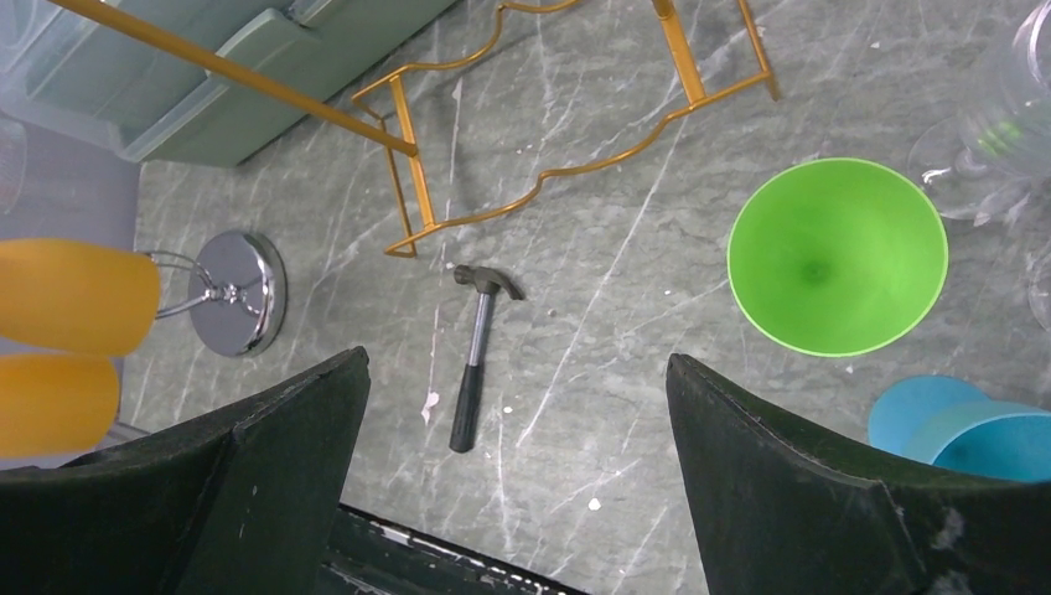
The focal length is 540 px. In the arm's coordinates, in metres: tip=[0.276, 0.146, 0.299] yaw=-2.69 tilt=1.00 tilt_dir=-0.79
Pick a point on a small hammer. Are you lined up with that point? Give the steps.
Small hammer: pixel (483, 278)
Where the gripper would land, going straight down: (700, 337)
Offset right in the picture ≈ -0.179 m
Offset up in the picture ≈ 0.049 m
Picture right, in the arm's axes = (cos(yaw), sin(yaw)) = (cos(-2.69), sin(-2.69)) = (-0.900, -0.436)
Picture up, in the arm's axes = (-sin(yaw), cos(yaw)) = (0.436, -0.900)
Move = offset right × picture right + offset up × picture up = -0.179 × (-0.900, -0.436) + 0.049 × (0.436, -0.900) = (0.182, 0.034) m
Goal = tip + move = (0.276, 0.146) + (0.182, 0.034) = (0.458, 0.180) m
Distance to move = √(0.182² + 0.034²) = 0.185 m
Lined up (within 0.02 m)? 0.185 ≥ 0.02, so no
